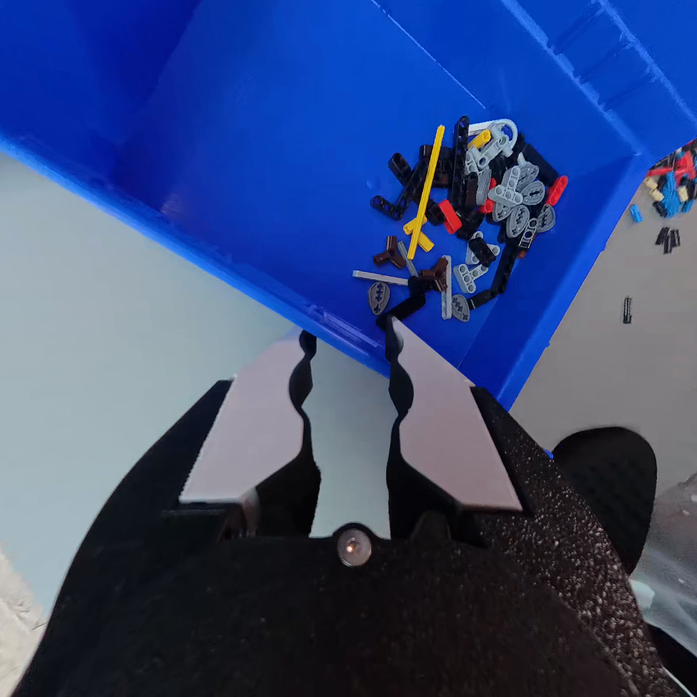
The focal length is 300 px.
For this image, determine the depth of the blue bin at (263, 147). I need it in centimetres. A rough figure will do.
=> 19 centimetres
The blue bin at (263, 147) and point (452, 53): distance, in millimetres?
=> 138 millimetres
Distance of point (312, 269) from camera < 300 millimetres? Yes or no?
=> yes
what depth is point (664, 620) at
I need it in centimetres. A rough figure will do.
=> 36 centimetres
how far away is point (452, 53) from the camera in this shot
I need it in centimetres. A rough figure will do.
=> 20 centimetres
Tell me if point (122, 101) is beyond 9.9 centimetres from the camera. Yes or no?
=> yes
